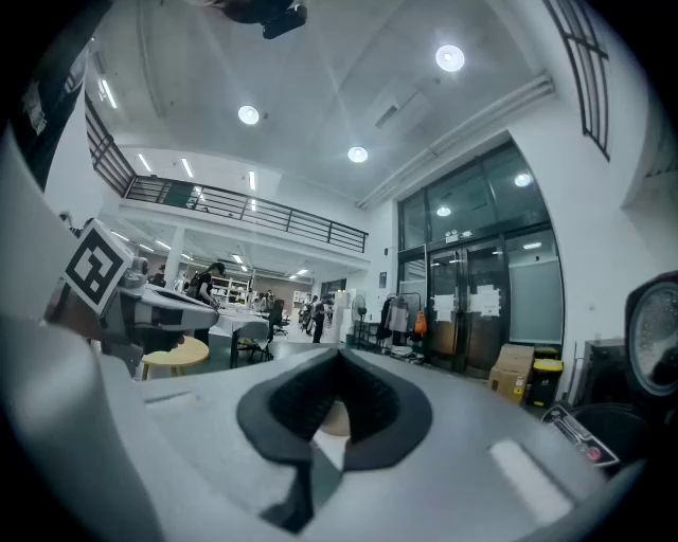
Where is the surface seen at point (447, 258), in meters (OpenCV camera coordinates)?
(2.260, -0.277, 2.982)

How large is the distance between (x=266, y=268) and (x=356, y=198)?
4661mm

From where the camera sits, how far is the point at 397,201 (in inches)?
180.40

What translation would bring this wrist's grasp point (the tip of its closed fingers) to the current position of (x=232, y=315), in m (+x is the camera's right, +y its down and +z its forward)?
(-1.674, 0.635, 2.045)

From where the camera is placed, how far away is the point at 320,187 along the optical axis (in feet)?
15.550

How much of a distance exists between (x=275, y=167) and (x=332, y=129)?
6.851 feet

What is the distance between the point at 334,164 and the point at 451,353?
5387 millimetres

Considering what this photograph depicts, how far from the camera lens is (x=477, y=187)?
248.4cm

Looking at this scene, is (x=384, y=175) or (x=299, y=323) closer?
(x=384, y=175)

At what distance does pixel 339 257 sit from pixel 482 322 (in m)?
3.681

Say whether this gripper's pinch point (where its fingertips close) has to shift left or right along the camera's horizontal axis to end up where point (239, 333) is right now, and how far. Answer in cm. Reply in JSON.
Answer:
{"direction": "left", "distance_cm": 134.1}

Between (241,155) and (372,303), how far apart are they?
5826 mm

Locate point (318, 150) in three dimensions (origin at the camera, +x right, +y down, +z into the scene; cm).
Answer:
(-58.8, -321.7, 359.7)

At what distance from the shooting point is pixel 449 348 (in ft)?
8.362

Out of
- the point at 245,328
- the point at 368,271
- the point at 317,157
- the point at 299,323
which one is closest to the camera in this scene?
the point at 245,328

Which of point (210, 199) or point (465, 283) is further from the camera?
point (210, 199)

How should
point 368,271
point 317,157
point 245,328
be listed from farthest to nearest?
point 368,271 → point 317,157 → point 245,328

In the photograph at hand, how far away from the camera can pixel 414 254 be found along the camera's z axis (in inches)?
148.43

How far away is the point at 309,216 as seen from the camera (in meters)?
4.448

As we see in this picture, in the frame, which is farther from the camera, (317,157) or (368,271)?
(368,271)

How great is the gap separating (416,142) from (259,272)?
715.5 centimetres

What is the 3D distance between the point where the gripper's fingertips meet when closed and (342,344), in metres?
4.756

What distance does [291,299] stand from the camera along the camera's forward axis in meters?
6.879

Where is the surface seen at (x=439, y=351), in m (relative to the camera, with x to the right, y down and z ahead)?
(2.005, 1.632, 2.731)

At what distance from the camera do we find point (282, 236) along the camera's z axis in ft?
12.189

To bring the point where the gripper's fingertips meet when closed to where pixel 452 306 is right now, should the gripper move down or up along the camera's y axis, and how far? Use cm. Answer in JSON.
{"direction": "down", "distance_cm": 62.9}

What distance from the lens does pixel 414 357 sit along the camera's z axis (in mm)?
2954
